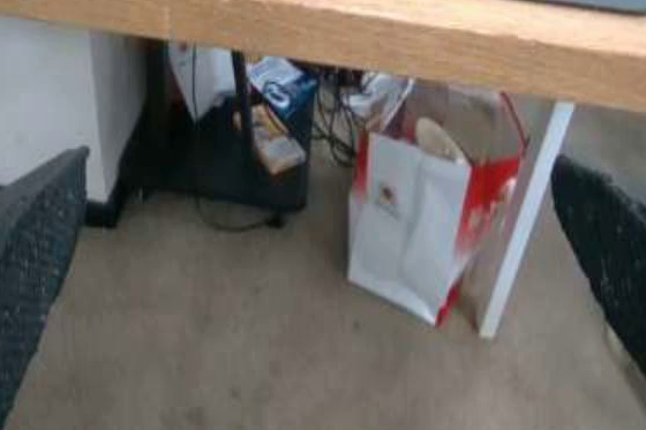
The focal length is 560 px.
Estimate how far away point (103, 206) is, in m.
1.260
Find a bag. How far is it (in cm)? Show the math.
Location: (436, 172)
Edges: (357, 152), (499, 225)
Size in the image = √((499 - 357)² + (225 - 152)²) = 160 px
Real size ≈ 29.9 cm
Depth = focal length · real size / size in the image = 560 · 29.9 / 160 = 104.7 cm
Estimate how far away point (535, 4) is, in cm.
26.8
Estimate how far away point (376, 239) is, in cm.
116.4
